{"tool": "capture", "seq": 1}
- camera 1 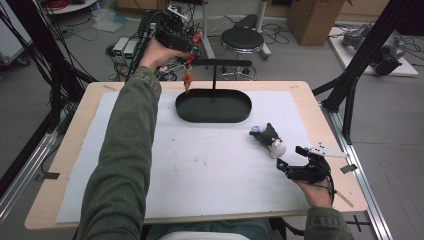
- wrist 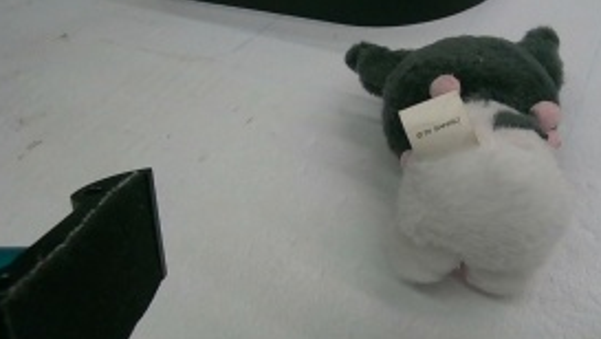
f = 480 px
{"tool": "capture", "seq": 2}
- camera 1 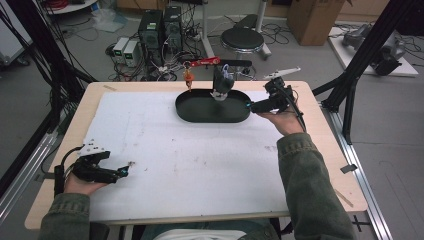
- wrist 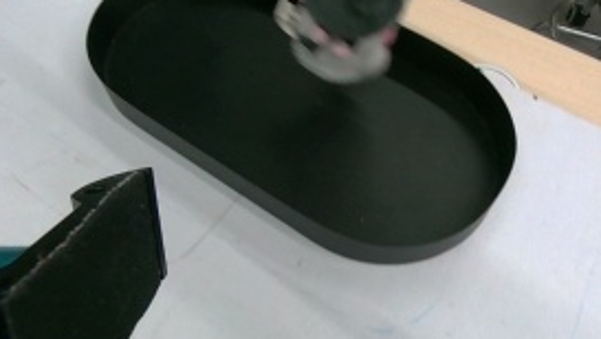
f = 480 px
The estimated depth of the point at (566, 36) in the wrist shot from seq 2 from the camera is 109.7 centimeters.
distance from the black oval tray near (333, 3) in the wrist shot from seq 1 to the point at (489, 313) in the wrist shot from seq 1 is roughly 21.8 centimeters
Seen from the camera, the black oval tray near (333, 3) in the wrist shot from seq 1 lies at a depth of 30.1 centimeters.
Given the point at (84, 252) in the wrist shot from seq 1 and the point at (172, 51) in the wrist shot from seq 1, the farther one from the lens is the point at (172, 51) in the wrist shot from seq 1.
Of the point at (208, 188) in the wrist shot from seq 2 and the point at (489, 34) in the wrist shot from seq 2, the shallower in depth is the point at (208, 188) in the wrist shot from seq 2.
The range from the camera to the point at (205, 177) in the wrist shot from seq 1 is 22.6 centimeters.
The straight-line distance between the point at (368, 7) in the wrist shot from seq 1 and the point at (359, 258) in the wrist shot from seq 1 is 17.6 centimeters.
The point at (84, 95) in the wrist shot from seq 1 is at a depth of 30.7 centimeters.
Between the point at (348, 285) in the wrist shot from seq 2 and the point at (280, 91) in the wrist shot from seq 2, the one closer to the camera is the point at (348, 285) in the wrist shot from seq 2.
